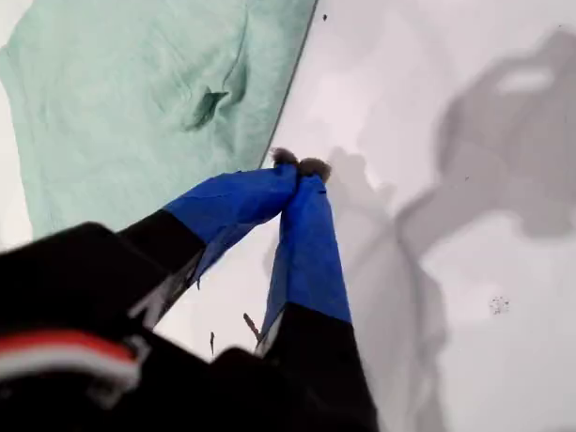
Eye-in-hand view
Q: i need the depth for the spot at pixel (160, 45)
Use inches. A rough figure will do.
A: That's 11 in.
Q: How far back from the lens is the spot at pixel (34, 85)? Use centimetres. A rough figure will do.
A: About 44 cm.
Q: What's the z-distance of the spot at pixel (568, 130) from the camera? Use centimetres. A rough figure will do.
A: Roughly 15 cm.
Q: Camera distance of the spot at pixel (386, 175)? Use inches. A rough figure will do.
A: 7 in or so.
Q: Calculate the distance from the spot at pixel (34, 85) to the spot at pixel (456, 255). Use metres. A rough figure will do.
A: roughly 0.43 m
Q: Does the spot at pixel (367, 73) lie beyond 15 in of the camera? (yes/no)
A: No.
